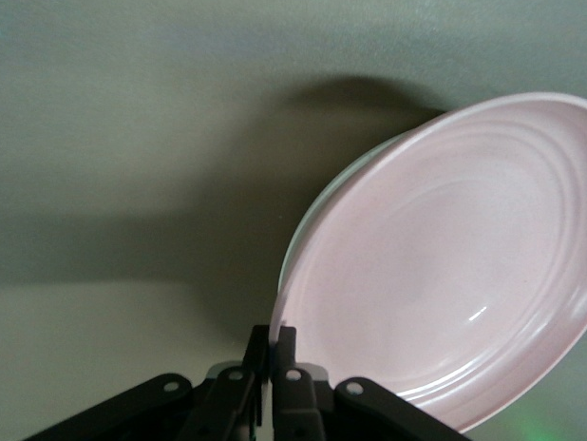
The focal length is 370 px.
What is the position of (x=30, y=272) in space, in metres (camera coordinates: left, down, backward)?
(0.136, 0.027, -0.191)

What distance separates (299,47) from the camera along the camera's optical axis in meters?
0.169

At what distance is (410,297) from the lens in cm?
18.4

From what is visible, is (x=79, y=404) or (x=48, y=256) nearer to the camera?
(x=48, y=256)

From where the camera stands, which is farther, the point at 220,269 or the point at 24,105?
the point at 220,269

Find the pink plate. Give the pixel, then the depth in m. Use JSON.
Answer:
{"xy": [455, 274], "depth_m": 0.182}

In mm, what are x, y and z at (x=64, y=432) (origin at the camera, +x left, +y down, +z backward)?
(57, 52, -90)

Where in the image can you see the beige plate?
(317, 203)

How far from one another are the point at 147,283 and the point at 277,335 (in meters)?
0.098

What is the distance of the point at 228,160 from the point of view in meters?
0.186

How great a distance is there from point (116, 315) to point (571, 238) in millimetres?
247

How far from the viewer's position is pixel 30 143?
163 millimetres

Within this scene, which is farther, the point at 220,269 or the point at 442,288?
the point at 220,269

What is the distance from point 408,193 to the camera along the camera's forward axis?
15.4 cm

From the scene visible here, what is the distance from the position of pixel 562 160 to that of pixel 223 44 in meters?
0.153

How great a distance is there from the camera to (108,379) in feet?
0.773

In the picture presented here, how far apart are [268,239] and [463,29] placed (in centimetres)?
14.9

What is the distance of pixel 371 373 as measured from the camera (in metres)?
0.195

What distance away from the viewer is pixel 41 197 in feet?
0.572
